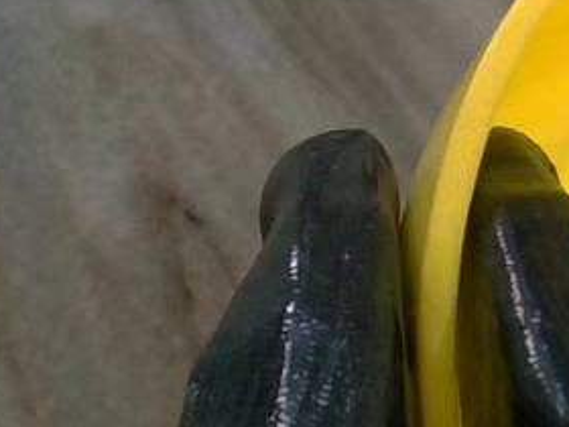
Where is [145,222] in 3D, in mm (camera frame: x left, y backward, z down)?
(27, -169, 1)

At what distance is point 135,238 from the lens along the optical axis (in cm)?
16.6

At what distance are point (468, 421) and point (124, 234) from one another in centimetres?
10.8

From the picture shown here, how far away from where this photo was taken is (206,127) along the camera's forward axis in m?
0.186

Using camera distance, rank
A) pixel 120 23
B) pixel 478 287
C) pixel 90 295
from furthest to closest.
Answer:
pixel 120 23, pixel 90 295, pixel 478 287

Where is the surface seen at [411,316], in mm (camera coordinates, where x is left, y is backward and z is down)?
(-11, -72, 9)

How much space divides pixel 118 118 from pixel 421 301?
0.404 feet

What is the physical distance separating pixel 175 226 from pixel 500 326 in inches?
4.44

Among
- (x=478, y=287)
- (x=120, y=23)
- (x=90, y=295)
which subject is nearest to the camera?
(x=478, y=287)

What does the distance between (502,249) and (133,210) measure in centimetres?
11.3

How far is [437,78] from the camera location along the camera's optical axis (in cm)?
21.3

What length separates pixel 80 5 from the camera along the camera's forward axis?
19.9 cm

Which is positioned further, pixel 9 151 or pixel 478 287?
pixel 9 151

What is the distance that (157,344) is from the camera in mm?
155

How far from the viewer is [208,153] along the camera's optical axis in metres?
0.182

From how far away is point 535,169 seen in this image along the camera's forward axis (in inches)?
2.99

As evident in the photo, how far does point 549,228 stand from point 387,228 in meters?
0.014

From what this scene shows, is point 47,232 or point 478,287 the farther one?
point 47,232

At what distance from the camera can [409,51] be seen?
218 mm

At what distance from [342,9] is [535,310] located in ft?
0.563

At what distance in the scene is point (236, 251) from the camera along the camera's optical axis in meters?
0.169

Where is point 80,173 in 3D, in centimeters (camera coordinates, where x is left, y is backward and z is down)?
(4.0, -17.2, -0.8)
